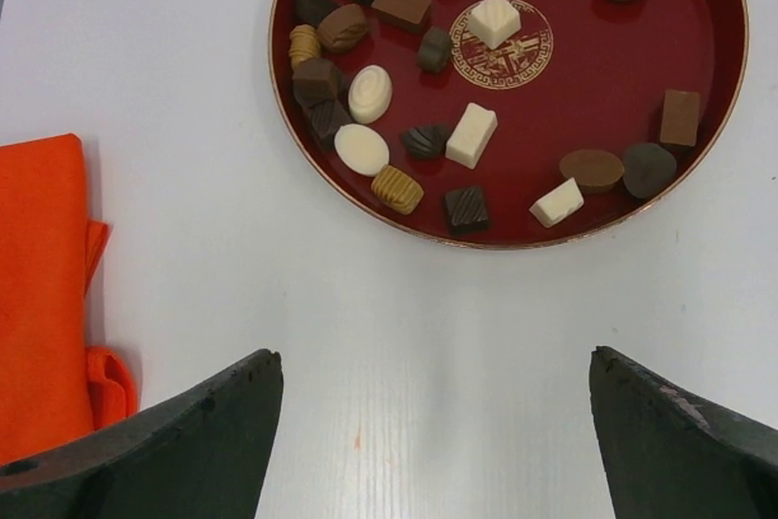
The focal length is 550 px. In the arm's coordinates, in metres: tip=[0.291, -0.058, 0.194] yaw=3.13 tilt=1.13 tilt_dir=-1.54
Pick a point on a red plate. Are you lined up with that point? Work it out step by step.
Red plate: pixel (605, 52)
Going straight down, the gripper lands at: (461, 395)
Error right in the picture ≈ 0.099 m
Error up in the picture ≈ 0.221 m
Picture right, in the arm's axes = (cos(yaw), sin(yaw)) = (cos(3.13), sin(3.13)) = (-1.000, 0.012)
Picture up, in the arm's axes = (-sin(yaw), cos(yaw)) = (-0.012, -1.000)
Move = error right × picture right + error up × picture up = 0.099 × (-1.000, 0.012) + 0.221 × (-0.012, -1.000) = (-0.102, -0.220) m
Target = tip + move = (0.291, -0.058) + (-0.102, -0.220) = (0.189, -0.278) m
Length of the move = √((-0.102)² + (-0.220)²) = 0.242 m
Lined up (within 0.02 m)? 0.242 ≥ 0.02, so no
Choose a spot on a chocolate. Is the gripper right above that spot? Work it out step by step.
Chocolate: pixel (464, 200)
Going straight down, the gripper lands at: (461, 395)
Error right in the picture ≈ 0.005 m
Error up in the picture ≈ 0.114 m
Picture right, in the arm's axes = (cos(yaw), sin(yaw)) = (cos(3.13), sin(3.13)) = (-1.000, 0.012)
Picture up, in the arm's axes = (-sin(yaw), cos(yaw)) = (-0.012, -1.000)
Move = error right × picture right + error up × picture up = 0.005 × (-1.000, 0.012) + 0.114 × (-0.012, -1.000) = (-0.006, -0.114) m
Target = tip + move = (0.291, -0.058) + (-0.006, -0.114) = (0.285, -0.172) m
Length of the move = √((-0.006)² + (-0.114)²) = 0.114 m
Lined up (within 0.02 m)? 0.114 ≥ 0.02, so no
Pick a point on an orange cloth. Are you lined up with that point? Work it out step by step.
Orange cloth: pixel (3, 387)
Going straight down, the gripper lands at: (461, 395)
Error right in the picture ≈ -0.274 m
Error up in the picture ≈ 0.005 m
Picture right, in the arm's axes = (cos(yaw), sin(yaw)) = (cos(3.13), sin(3.13)) = (-1.000, 0.012)
Picture up, in the arm's axes = (-sin(yaw), cos(yaw)) = (-0.012, -1.000)
Move = error right × picture right + error up × picture up = -0.274 × (-1.000, 0.012) + 0.005 × (-0.012, -1.000) = (0.274, -0.008) m
Target = tip + move = (0.291, -0.058) + (0.274, -0.008) = (0.565, -0.066) m
Length of the move = √(0.274² + (-0.008)²) = 0.274 m
Lined up (within 0.02 m)? 0.274 ≥ 0.02, so no
